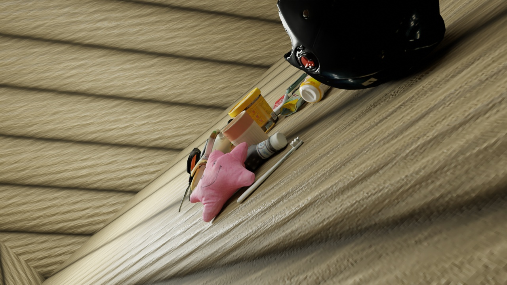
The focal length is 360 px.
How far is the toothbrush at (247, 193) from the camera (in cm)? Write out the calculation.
Edges: (237, 202), (300, 139)
True span parallel to the image plane ≈ 17.8 cm
Span in pixels = √((300 − 237)² + (202 − 139)²) = 89 px
Depth = focal length × true span / span in pixels = 360 × 17.8 / 89 = 72.0 cm
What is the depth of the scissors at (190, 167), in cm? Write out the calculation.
Edges: (209, 139), (178, 212)
True span parallel to the image plane ≈ 22.8 cm
Span in pixels = √((209 − 178)² + (212 − 139)²) = 79 px
Depth = focal length × true span / span in pixels = 360 × 22.8 / 79 = 103.9 cm
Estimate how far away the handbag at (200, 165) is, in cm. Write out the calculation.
Edges: (231, 143), (189, 188)
True span parallel to the image plane ≈ 16.3 cm
Span in pixels = √((231 − 189)² + (188 − 143)²) = 62 px
Depth = focal length × true span / span in pixels = 360 × 16.3 / 62 = 94.6 cm
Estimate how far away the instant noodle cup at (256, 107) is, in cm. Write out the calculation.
Edges: (241, 99), (270, 130)
True span parallel to the image plane ≈ 12.8 cm
Span in pixels = √((270 − 241)² + (130 − 99)²) = 42 px
Depth = focal length × true span / span in pixels = 360 × 12.8 / 42 = 109.7 cm
